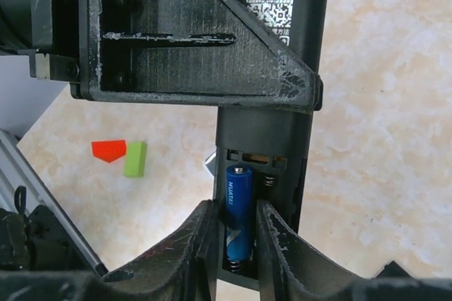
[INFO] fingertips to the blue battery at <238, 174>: 20 mm
